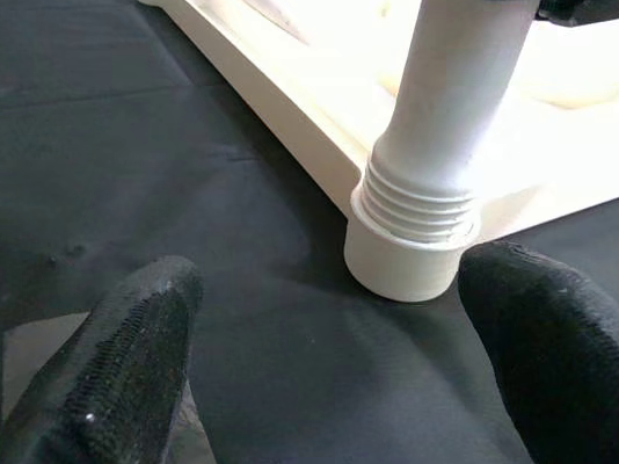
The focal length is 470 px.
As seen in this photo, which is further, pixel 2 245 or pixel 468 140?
pixel 2 245

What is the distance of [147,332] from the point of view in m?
0.07

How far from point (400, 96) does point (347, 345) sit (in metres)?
0.09

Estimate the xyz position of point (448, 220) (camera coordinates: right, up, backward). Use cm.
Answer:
(4.9, 0.4, -16.8)

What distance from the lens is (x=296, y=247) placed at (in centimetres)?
21.6

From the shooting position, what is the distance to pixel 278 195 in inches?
9.61

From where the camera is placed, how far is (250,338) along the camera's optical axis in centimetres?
17.6

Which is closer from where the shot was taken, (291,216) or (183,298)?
(183,298)

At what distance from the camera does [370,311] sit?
0.627 ft

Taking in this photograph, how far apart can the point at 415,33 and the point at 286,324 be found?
4.44 inches

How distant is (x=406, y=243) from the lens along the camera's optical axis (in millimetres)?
174

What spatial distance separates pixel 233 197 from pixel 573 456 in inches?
7.65

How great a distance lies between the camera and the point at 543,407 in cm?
7.4

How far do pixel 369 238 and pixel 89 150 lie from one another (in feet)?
0.57

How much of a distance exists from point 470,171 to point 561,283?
92mm

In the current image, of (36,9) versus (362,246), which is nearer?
(362,246)

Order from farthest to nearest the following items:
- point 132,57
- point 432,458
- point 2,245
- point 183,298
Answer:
point 132,57 → point 2,245 → point 432,458 → point 183,298

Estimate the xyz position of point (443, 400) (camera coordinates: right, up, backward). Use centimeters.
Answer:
(4.6, -5.8, -16.5)

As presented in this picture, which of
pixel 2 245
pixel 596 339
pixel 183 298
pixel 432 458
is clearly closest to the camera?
pixel 596 339

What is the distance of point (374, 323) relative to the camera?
0.613ft

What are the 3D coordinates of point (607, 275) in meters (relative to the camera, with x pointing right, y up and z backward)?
(0.146, -0.021, -0.232)

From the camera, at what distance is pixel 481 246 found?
0.10 metres

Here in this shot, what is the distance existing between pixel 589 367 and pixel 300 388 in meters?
0.11
